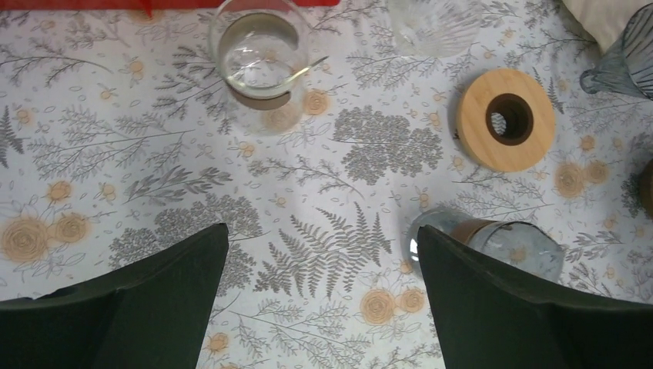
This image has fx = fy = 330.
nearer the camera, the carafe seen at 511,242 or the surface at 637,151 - the carafe seen at 511,242
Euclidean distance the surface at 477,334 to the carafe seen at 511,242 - 19.3 cm
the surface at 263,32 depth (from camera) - 26.1 cm
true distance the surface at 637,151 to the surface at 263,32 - 49.3 cm
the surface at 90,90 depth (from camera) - 33.6 cm
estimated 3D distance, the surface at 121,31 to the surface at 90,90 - 6.9 cm
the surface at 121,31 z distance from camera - 34.3 cm
